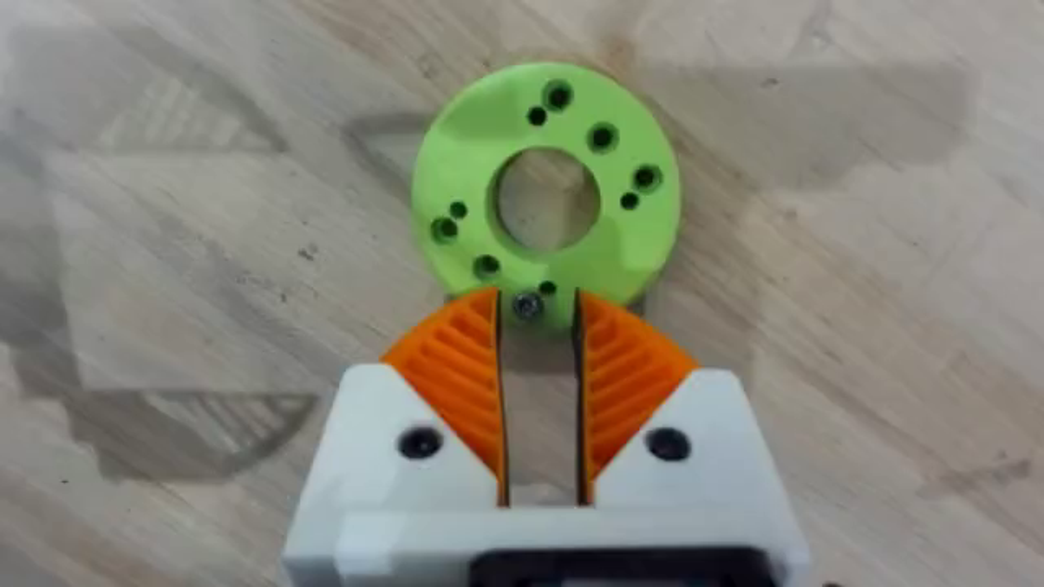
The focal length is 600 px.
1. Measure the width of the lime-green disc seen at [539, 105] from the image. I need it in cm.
8.6 cm
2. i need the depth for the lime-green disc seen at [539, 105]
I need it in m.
0.182 m
